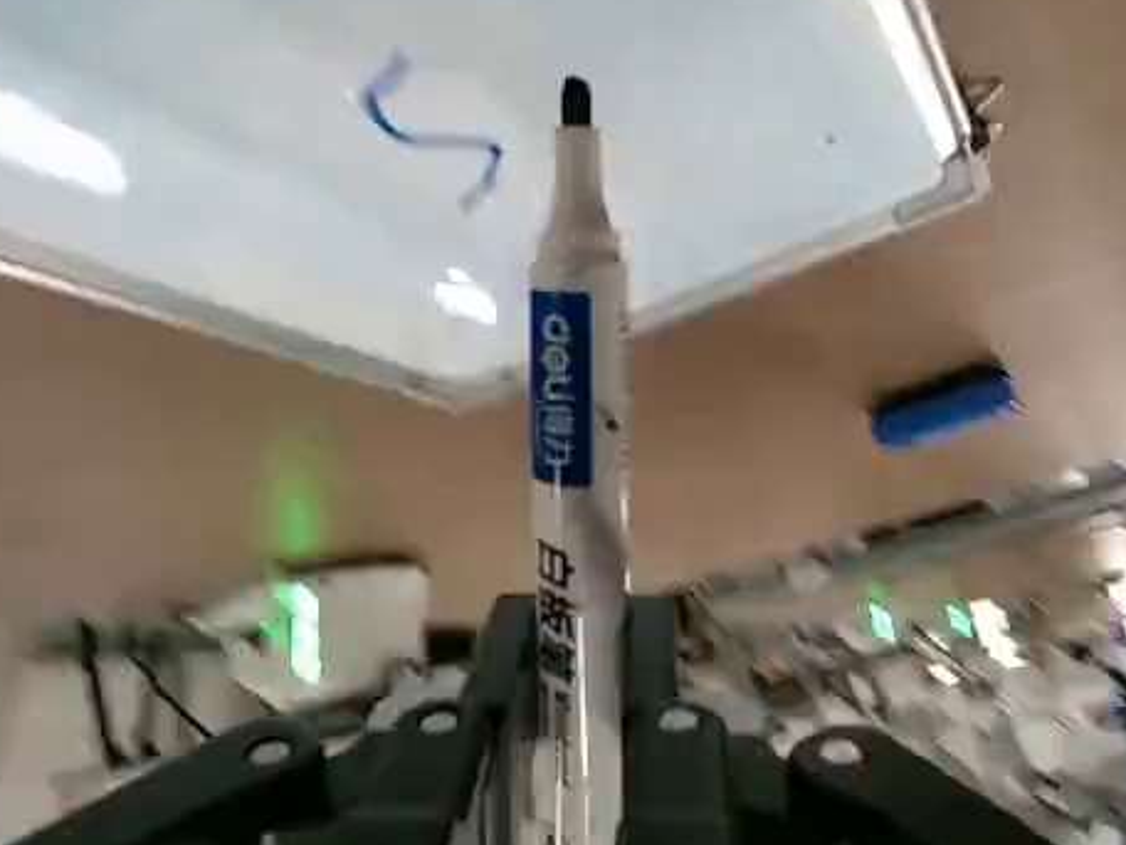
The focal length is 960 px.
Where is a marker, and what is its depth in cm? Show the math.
Pixel: (576, 273)
Endpoints: (532, 495), (625, 495)
Apparent size = 625 - 532 = 93 px
Actual size ≈ 1.3 cm
Depth = focal length × actual size / apparent size = 960 × 1.3 / 93 = 13.4 cm
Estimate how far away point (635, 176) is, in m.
0.364
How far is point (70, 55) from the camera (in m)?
0.244
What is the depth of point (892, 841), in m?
0.090
